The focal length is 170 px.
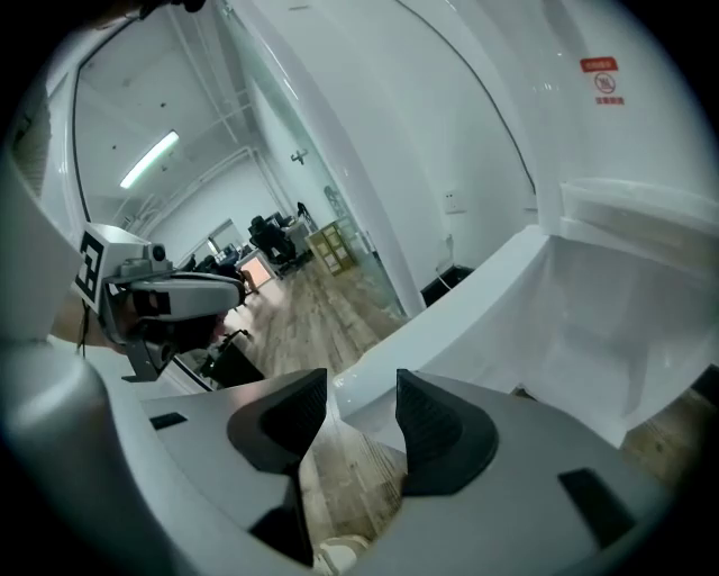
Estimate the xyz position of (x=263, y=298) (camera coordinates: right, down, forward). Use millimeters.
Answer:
(-1549, 163, 2536)

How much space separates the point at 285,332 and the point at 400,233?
1.105 meters

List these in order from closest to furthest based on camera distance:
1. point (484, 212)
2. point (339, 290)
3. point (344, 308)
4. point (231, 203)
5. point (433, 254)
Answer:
1. point (484, 212)
2. point (433, 254)
3. point (344, 308)
4. point (339, 290)
5. point (231, 203)

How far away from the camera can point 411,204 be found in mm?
547

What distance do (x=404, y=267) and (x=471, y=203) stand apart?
0.315m

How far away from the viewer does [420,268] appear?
641 millimetres

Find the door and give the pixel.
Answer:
[472,305]

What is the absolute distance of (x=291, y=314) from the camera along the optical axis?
4.775 ft

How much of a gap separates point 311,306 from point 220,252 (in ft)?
11.351

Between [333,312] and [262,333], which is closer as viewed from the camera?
[333,312]

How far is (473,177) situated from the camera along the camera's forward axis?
0.382 metres

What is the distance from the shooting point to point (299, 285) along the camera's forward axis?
2.094m

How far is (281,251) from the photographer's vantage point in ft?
9.785

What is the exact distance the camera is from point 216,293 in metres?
0.123

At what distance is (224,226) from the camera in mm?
3138

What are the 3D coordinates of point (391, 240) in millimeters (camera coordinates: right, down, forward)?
(112, -167, 567)

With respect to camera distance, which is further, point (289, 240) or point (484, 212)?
point (289, 240)

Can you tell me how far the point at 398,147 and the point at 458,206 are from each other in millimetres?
285
